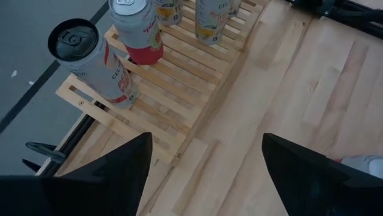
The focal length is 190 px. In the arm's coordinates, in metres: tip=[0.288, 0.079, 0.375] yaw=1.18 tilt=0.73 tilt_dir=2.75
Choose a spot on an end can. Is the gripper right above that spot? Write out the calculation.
End can: pixel (90, 60)
Where the gripper would land: (197, 176)
Offset right in the image ≈ -0.124 m
Offset up in the image ≈ 0.106 m
Image right, in the arm's axes = (cos(yaw), sin(yaw)) = (cos(1.18), sin(1.18)) = (0.381, 0.925)
Image up, in the arm's axes = (-sin(yaw), cos(yaw)) = (-0.925, 0.381)
Move = offset right · image right + offset up · image up = -0.124 · (0.381, 0.925) + 0.106 · (-0.925, 0.381) = (-0.145, -0.074) m
New position = tip + move = (0.288, 0.079) + (-0.145, -0.074) = (0.143, 0.005) m
Distance to move = √((-0.145)² + (-0.074)²) = 0.163 m
Lined up (within 0.02 m)? 0.163 ≥ 0.02, so no
